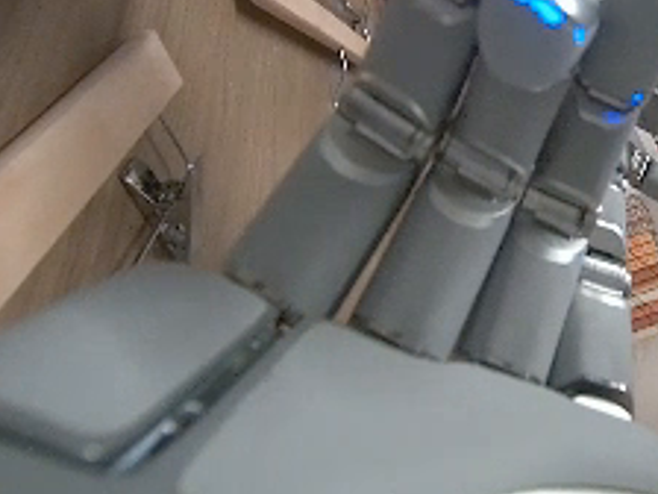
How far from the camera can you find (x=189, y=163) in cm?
38.3

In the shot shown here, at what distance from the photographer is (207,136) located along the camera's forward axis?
0.413 m

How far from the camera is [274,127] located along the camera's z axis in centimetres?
50.5

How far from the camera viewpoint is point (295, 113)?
553 mm

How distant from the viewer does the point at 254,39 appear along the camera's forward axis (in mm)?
506

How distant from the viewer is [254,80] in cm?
49.1

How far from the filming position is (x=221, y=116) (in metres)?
0.434

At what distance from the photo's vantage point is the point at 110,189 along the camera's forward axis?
1.066 ft

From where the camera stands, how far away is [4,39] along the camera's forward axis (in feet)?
0.951

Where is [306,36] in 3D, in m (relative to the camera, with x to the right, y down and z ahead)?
(-0.015, -0.175, 0.617)
